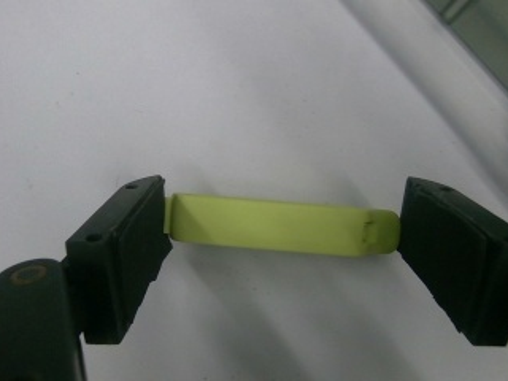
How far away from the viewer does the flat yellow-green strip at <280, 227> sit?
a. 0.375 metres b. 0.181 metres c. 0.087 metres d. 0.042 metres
c. 0.087 metres
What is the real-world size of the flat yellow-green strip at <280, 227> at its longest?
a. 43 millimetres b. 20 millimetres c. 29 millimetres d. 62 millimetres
d. 62 millimetres
